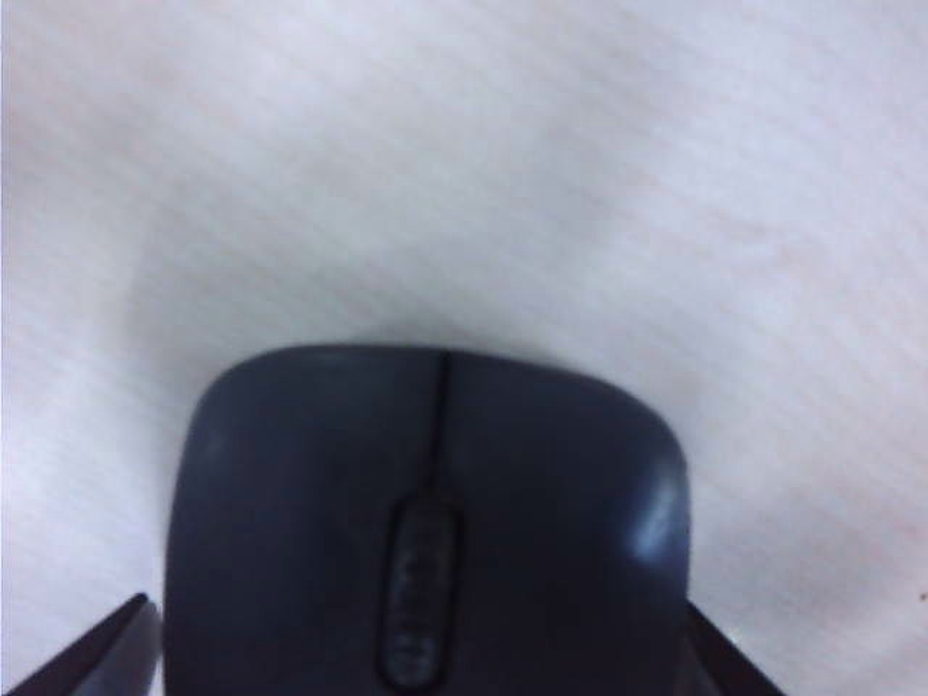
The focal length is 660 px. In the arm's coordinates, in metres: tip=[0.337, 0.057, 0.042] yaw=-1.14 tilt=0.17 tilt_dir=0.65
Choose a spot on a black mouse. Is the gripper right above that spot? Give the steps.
Black mouse: pixel (422, 538)
Spot straight below the gripper: (410, 602)
Error right in the picture ≈ 0.003 m
Error up in the picture ≈ 0.015 m
Picture right, in the arm's axes = (cos(yaw), sin(yaw)) = (cos(-1.14), sin(-1.14)) = (0.418, -0.909)
Picture up, in the arm's axes = (-sin(yaw), cos(yaw)) = (0.909, 0.418)
Move = error right · picture right + error up · picture up = 0.003 · (0.418, -0.909) + 0.015 · (0.909, 0.418) = (0.015, 0.004) m
New position = tip + move = (0.337, 0.057) + (0.015, 0.004) = (0.352, 0.061) m
Length of the move = √(0.015² + 0.004²) = 0.016 m
Lined up (within 0.02 m)? 0.016 < 0.02, so yes
